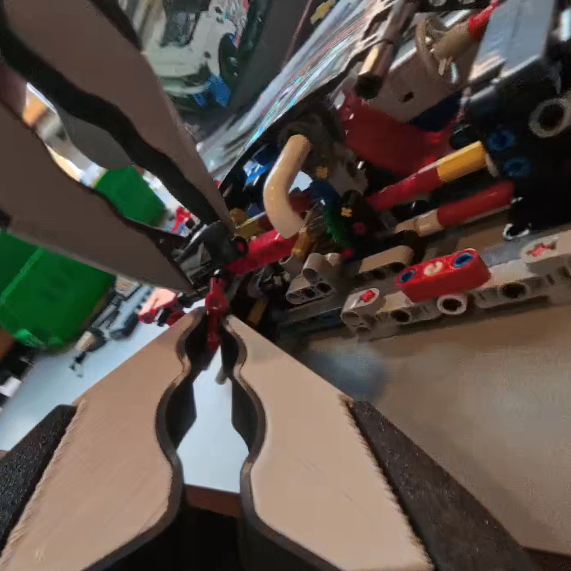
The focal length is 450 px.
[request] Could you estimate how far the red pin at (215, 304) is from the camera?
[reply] Somewhere near 5.7 in.
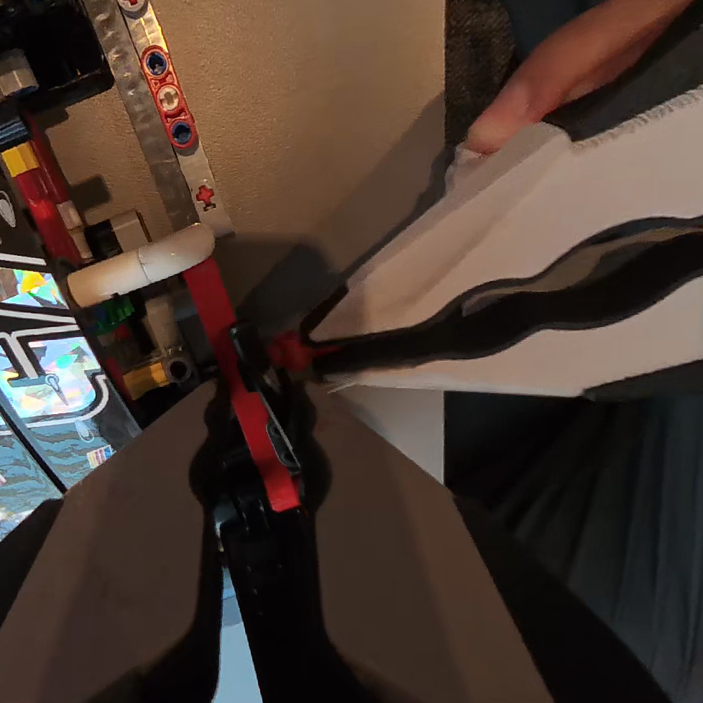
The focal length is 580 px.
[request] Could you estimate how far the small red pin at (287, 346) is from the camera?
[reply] Somewhere near 5.6 in.
